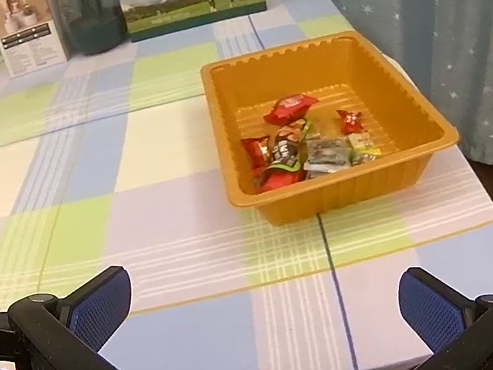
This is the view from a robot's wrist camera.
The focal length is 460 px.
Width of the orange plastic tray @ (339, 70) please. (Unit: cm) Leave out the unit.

21.5

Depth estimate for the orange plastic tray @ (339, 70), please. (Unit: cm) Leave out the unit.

59.9

